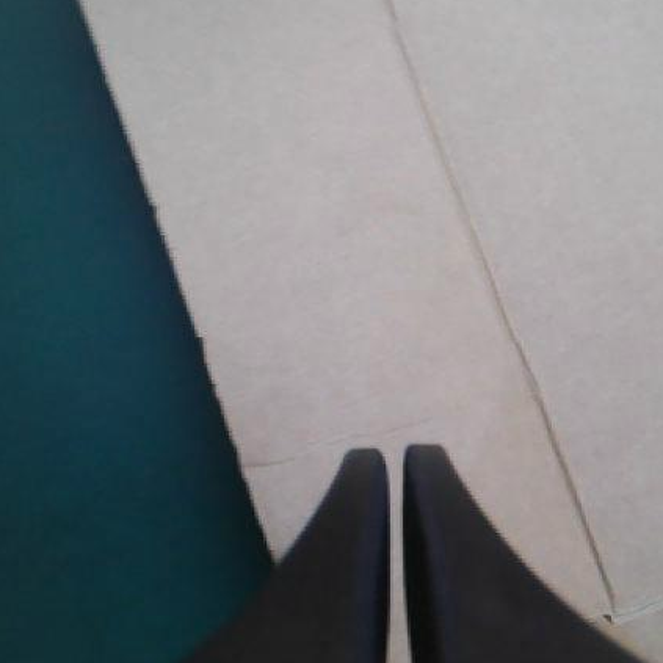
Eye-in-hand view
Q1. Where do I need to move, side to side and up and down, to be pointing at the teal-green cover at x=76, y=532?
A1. left 10.1 cm, then down 8.7 cm

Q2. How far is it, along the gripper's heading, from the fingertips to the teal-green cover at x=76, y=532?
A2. 10.9 cm

